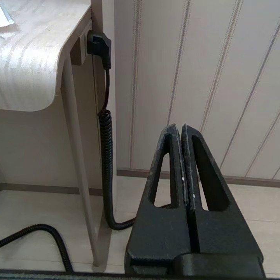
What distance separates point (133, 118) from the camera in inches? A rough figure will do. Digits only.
34
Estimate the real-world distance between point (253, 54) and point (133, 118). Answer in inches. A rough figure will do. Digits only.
17
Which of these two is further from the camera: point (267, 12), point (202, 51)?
point (202, 51)
